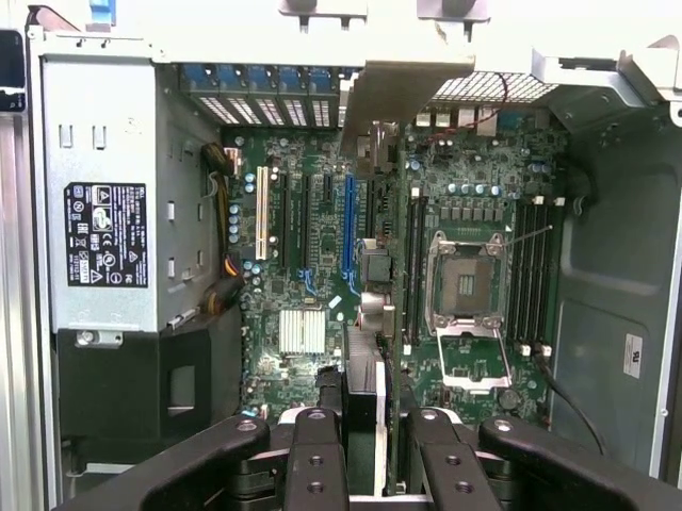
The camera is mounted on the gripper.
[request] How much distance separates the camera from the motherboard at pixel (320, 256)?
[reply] It's 15.9 in away.
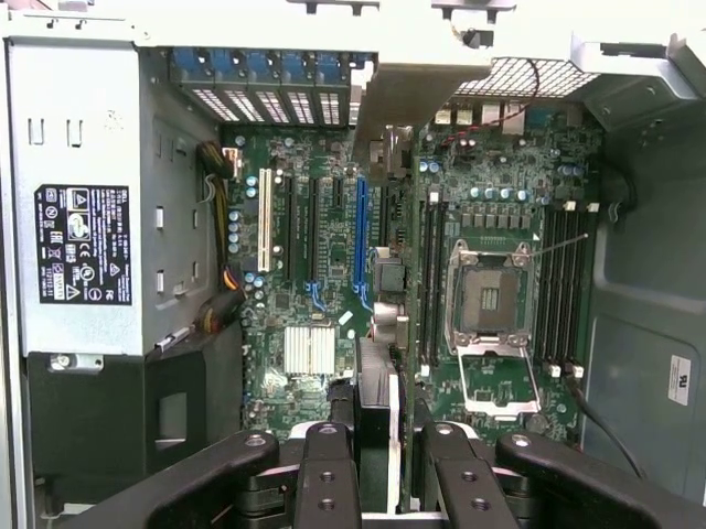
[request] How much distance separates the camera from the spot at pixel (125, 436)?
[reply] It's 9.5 in away.
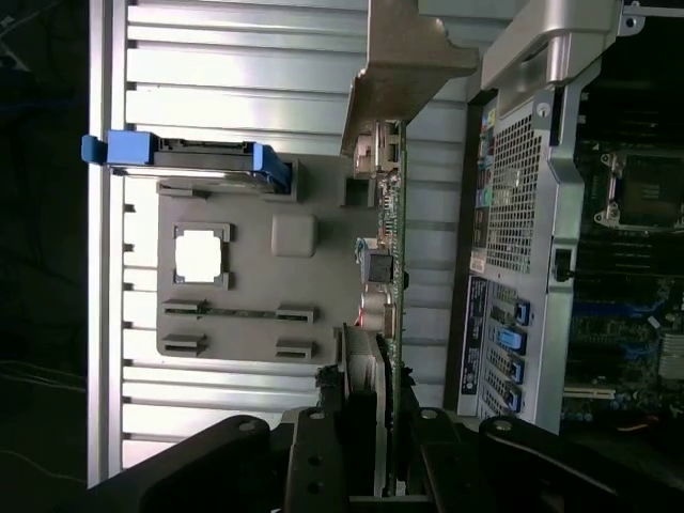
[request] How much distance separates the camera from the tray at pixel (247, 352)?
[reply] It's 16.7 in away.
